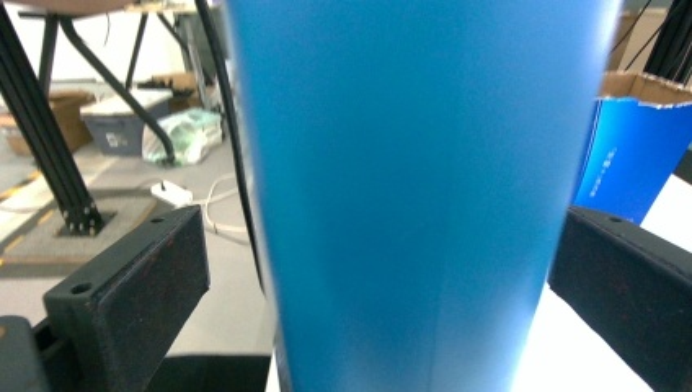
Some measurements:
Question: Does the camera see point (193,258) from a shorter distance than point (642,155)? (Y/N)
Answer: Y

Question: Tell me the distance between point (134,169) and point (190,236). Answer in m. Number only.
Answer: 2.372

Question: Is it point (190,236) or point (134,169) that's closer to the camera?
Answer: point (190,236)

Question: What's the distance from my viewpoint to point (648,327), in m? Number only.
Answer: 0.067

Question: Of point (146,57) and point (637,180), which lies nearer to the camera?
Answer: point (637,180)

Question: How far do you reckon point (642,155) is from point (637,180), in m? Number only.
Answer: 0.029

